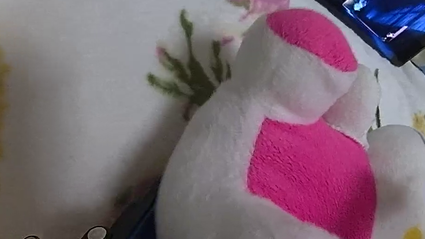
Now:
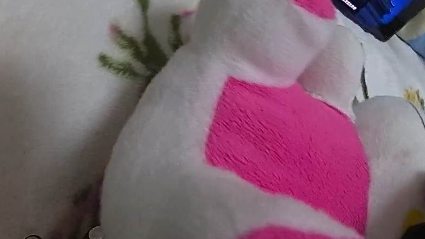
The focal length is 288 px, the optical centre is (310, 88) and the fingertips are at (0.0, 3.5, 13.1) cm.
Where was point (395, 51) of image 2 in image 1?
[409, 76]
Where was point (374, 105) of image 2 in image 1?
[385, 134]
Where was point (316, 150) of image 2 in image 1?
[332, 178]
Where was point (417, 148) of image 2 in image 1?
[420, 174]
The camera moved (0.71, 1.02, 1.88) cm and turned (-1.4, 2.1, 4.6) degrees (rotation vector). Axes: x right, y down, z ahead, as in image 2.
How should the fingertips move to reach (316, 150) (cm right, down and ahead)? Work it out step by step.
Same point in image 1: (332, 178)
Lens distortion: too large to triangulate
Depth ~ 8.1 cm
Right of the camera = (x - centre x) * depth / focal length = (316 - 310) * 8.1 / 288 = 0.2 cm
Down from the camera = (y - centre y) * depth / focal length = (150 - 88) * 8.1 / 288 = 1.7 cm
Offset = (right, down, depth) - fingertips = (0.2, 1.7, 8.1) - (0.0, 3.5, 13.1) = (0.2, -1.8, -5.0) cm
Between the fingers? no
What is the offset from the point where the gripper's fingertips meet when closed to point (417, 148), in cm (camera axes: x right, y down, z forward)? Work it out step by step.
Same point in image 1: (420, 174)
Lens distortion: too large to triangulate
Depth ~ 11.2 cm
Right of the camera ~ 4.5 cm
Down from the camera ~ 2.5 cm
Offset = (right, down, depth) - fingertips = (4.5, 2.5, 11.2) - (0.0, 3.5, 13.1) = (4.5, -1.0, -1.9) cm
Between the fingers? maybe
